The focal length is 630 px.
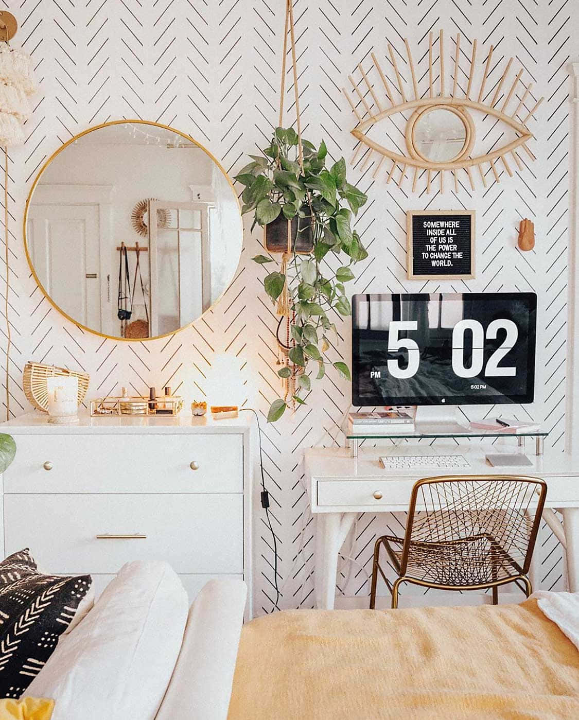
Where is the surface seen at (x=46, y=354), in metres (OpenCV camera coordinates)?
(-1.06, -0.02, 2.76)

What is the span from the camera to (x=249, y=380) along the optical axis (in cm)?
277

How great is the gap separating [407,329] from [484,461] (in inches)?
25.2

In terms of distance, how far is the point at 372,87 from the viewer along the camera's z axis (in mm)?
2729

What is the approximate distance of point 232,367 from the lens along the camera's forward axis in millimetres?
2771

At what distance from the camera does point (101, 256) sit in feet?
8.90

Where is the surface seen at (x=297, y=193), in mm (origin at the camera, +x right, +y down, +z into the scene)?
(28, -607, 2303)

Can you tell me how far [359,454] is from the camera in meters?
2.68

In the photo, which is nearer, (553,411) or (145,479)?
(145,479)

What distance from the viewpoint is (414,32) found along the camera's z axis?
2717 millimetres

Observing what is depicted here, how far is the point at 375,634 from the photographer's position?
1.46 meters

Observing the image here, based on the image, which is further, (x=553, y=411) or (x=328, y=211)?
(x=553, y=411)

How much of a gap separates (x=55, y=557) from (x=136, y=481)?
0.42 m

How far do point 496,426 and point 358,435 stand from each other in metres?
0.58

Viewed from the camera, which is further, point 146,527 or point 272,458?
point 272,458

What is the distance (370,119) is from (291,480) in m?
1.61

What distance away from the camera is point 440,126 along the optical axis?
9.01ft

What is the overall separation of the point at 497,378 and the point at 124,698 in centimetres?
220

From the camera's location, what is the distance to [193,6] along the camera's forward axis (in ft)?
8.79

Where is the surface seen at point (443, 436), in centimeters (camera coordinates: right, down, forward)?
(62, 30, 252)

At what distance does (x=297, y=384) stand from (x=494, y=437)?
918 mm
